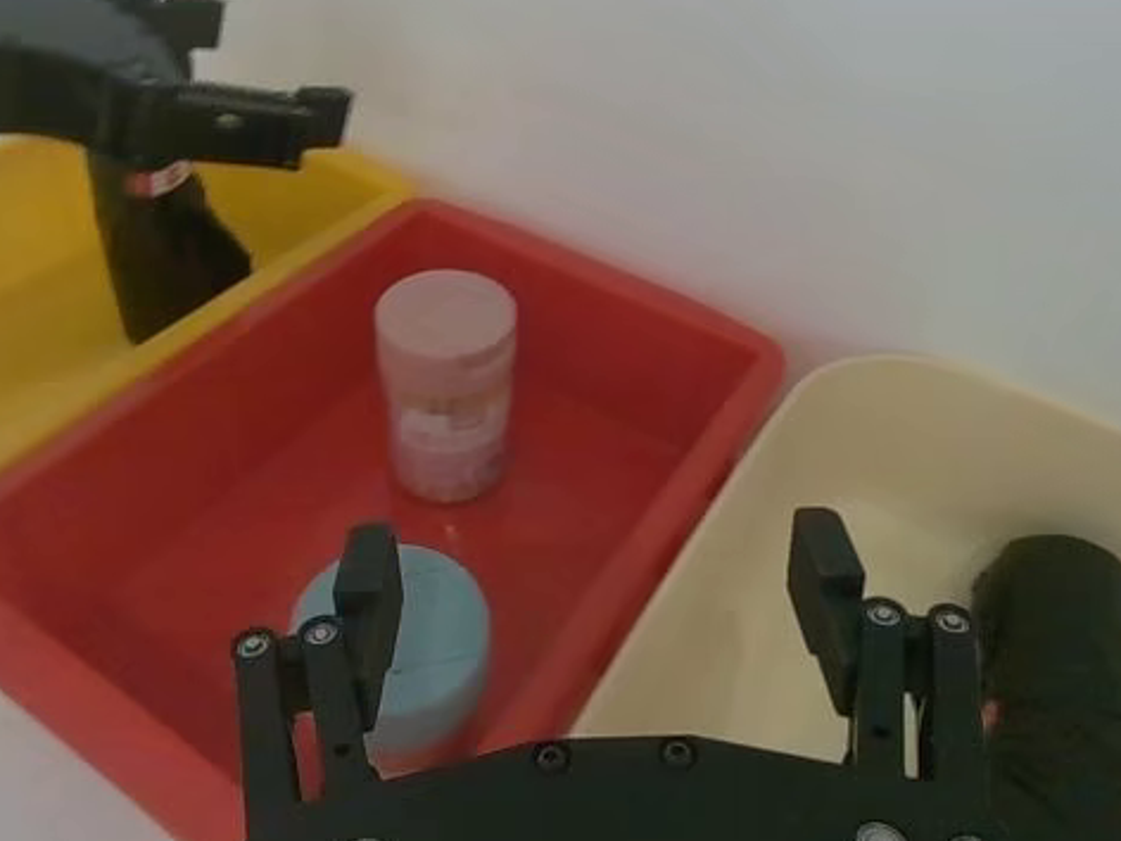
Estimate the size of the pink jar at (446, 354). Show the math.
Actual size ≈ 8.9 cm
Endpoints: (446, 272), (446, 502)
Size in the image = 502 - 272 = 230 px
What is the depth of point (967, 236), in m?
0.322
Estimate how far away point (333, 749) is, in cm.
13.1
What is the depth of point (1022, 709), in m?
0.285
